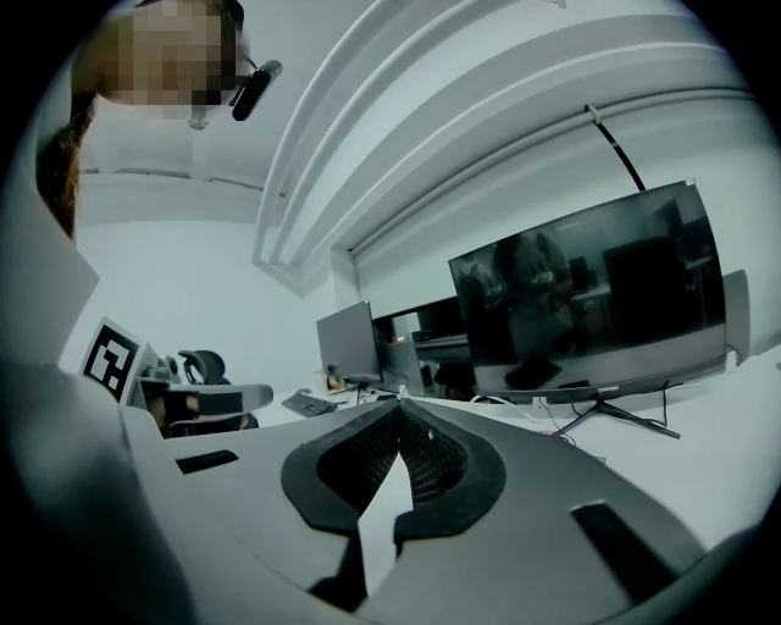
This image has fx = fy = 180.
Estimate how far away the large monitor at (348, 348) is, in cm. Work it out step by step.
Real size: about 35.5 cm
Opposite edges: (341, 311), (354, 380)
Size in pixels = sqrt((354 - 341)^2 + (380 - 311)^2) = 70 px
Depth = focal length * real size / size in pixels = 180 * 35.5 / 70 = 91.3 cm
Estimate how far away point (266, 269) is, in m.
1.673
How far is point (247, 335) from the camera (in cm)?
143.1
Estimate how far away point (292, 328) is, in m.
1.735
